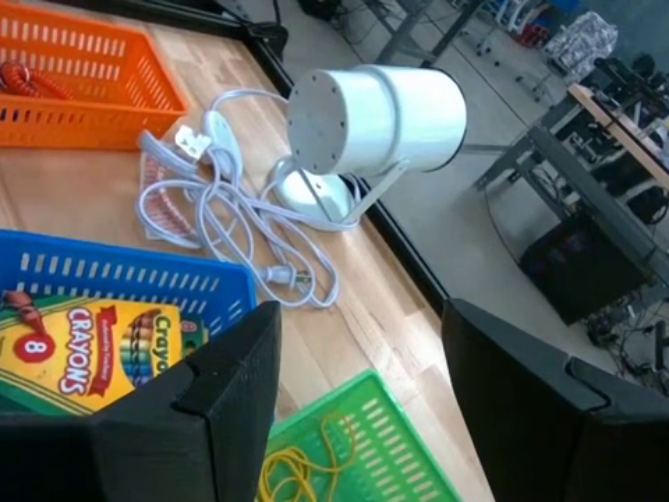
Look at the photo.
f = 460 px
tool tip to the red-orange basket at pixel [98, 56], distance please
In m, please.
0.419 m in a straight line.

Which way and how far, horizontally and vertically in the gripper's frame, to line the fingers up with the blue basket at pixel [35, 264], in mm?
In the gripper's frame, pointing the fingers straight at the blue basket at pixel [35, 264] calls for a shift of 177 mm left and 41 mm down.

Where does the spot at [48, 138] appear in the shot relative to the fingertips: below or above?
In the shot, the spot at [48, 138] is above the fingertips.

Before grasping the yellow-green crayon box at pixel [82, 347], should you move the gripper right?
no

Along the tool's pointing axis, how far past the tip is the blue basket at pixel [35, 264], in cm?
About 13.8 cm.

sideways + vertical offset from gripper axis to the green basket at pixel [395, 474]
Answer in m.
It's 0.034 m right and 0.205 m down in the gripper's frame.

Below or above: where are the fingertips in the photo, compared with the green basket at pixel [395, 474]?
The fingertips appear above the green basket at pixel [395, 474] in the photo.

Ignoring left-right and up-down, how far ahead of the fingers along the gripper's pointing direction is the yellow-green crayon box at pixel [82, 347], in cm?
Approx. 11.6 cm.

